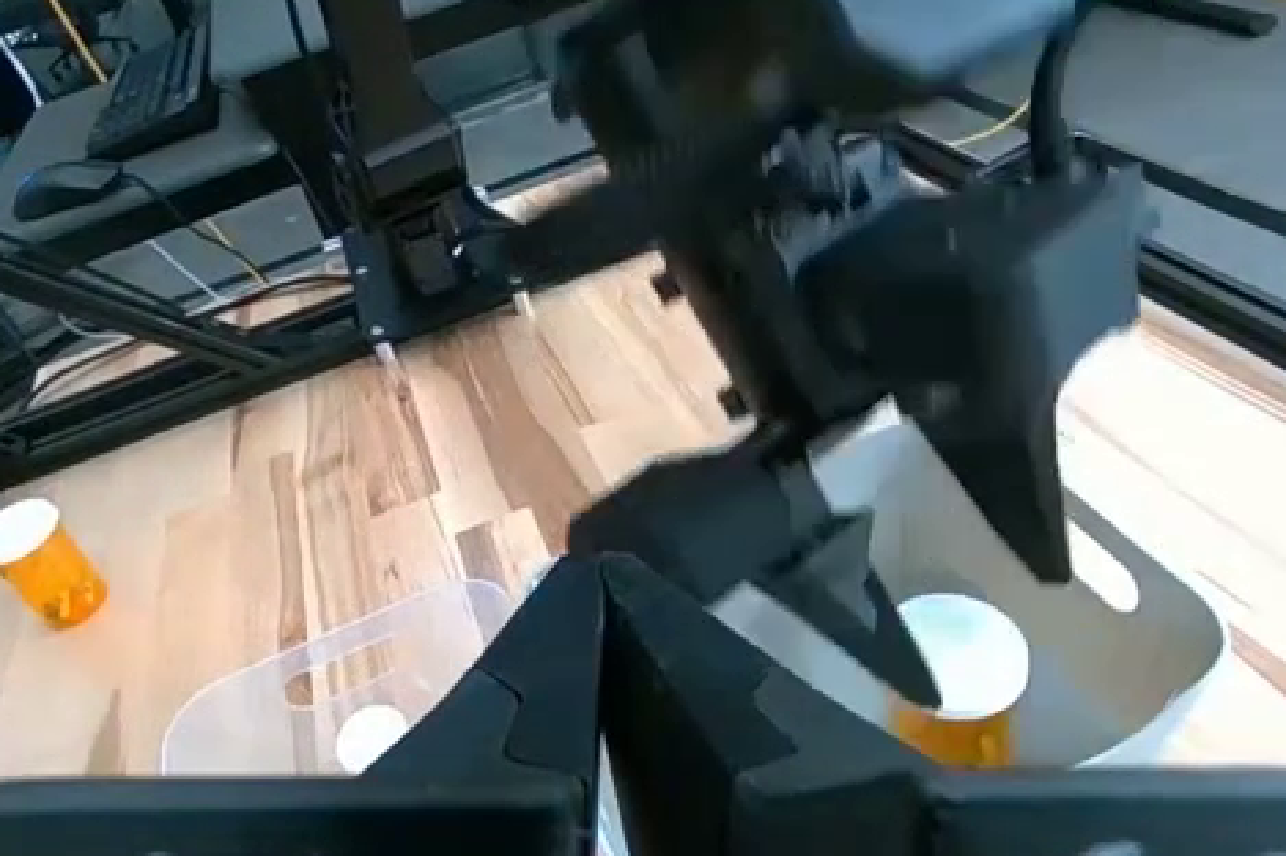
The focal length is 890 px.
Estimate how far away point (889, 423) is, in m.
0.351
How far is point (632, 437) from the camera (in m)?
0.513
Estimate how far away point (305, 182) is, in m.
0.950
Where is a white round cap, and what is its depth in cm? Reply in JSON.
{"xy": [972, 640], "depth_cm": 28.8}
